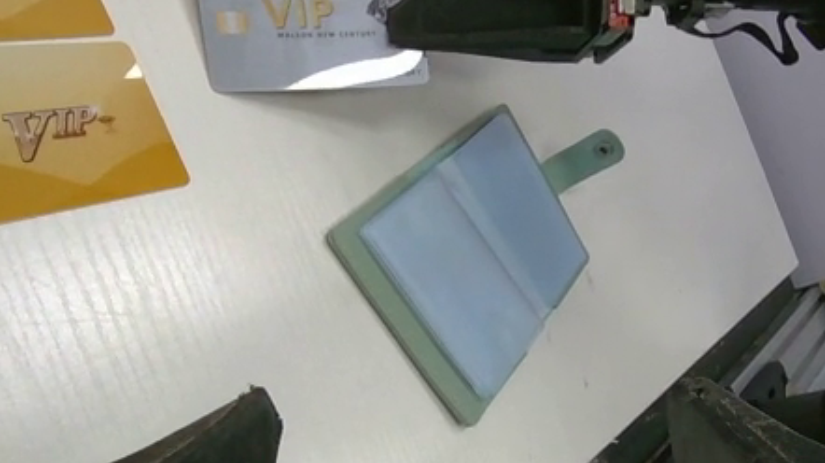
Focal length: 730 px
The gap from the gripper tips to the golden-tan card near column 17, row 131 is around 17.1 cm.
Measured from the camera, the silvery VIP card near column 290, row 19 is 30.6 cm away.
